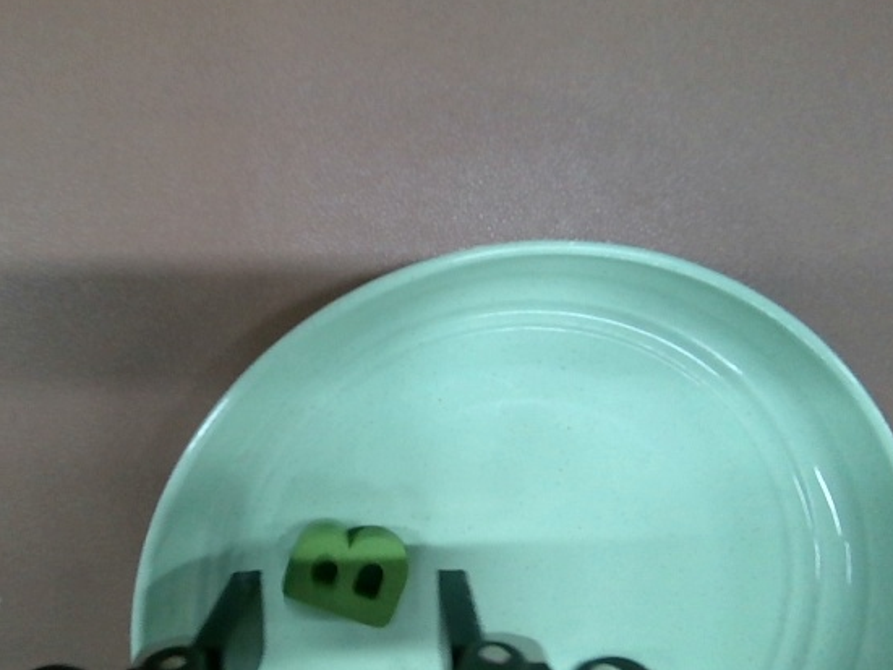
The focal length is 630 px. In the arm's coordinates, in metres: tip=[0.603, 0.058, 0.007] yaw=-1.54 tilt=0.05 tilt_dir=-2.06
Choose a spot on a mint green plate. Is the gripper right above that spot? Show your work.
Mint green plate: pixel (657, 476)
Where the gripper would land: (348, 602)
Gap right in the image ≈ 0.085 m
Gap up in the image ≈ 0.029 m
Image right, in the arm's axes = (cos(yaw), sin(yaw)) = (cos(-1.54), sin(-1.54)) = (0.031, -1.000)
Image up, in the arm's axes = (-sin(yaw), cos(yaw)) = (1.000, 0.031)
Move = gap right × image right + gap up × image up = 0.085 × (0.031, -1.000) + 0.029 × (1.000, 0.031) = (0.032, -0.084) m
Goal = tip + move = (0.603, 0.058) + (0.032, -0.084) = (0.635, -0.026) m
Distance to move = √(0.032² + (-0.084)²) = 0.090 m
Lined up (within 0.02 m)? 0.090 ≥ 0.02, so no
